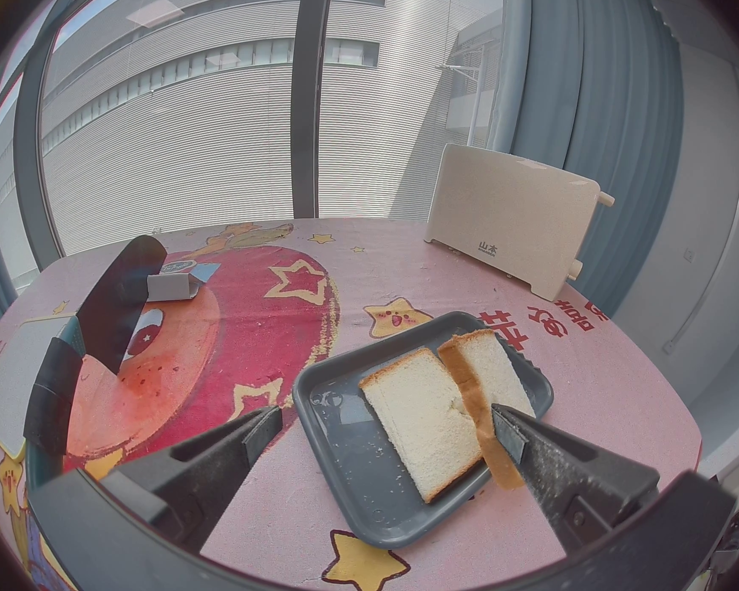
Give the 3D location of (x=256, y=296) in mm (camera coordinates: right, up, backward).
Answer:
(-112, 0, -208)

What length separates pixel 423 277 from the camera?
263mm

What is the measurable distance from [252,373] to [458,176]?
0.34 metres

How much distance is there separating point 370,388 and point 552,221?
0.28 meters

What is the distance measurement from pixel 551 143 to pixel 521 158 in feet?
1.71

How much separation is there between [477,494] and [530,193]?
30.1 cm

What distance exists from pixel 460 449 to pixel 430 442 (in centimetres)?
1.6

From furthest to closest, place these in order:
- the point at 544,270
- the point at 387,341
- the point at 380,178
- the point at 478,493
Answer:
the point at 380,178 > the point at 544,270 > the point at 387,341 > the point at 478,493

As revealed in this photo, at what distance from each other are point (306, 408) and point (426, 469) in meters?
0.07

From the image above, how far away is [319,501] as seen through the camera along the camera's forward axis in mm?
80

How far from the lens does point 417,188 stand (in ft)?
2.41

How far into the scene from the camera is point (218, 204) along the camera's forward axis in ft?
2.19

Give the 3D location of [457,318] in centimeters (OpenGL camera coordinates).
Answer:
(7.7, -1.9, -18.5)

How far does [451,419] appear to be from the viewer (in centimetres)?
10.8

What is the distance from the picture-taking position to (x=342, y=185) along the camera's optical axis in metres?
0.69

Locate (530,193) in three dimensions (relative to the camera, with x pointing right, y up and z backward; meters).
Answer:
(0.194, 0.126, -0.219)

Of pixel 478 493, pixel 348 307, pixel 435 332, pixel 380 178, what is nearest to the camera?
pixel 478 493

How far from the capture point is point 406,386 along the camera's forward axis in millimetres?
126

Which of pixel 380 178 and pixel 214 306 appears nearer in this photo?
pixel 214 306

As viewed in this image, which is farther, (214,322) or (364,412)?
(214,322)

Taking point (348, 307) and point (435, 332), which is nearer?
point (435, 332)

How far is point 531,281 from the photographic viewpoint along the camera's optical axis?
0.827ft

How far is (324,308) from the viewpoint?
20.2cm
